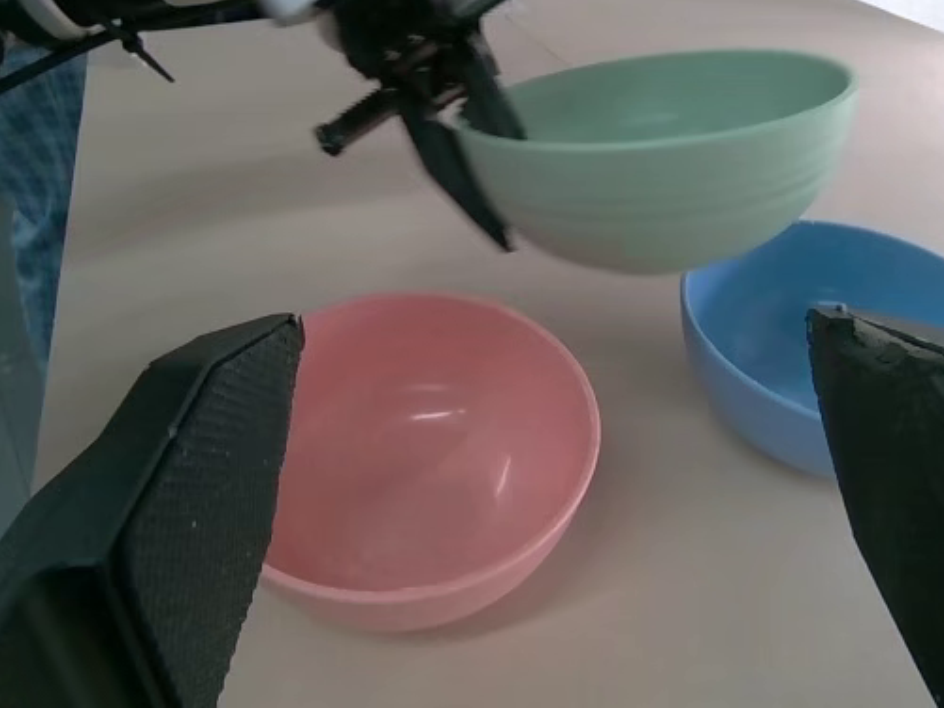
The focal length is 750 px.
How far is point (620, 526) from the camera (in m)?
0.271
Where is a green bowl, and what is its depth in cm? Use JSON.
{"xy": [662, 162], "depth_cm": 20.4}
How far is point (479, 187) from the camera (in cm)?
26.4
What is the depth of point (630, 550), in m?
0.263
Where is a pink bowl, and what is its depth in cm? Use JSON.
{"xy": [441, 462], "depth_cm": 29.4}
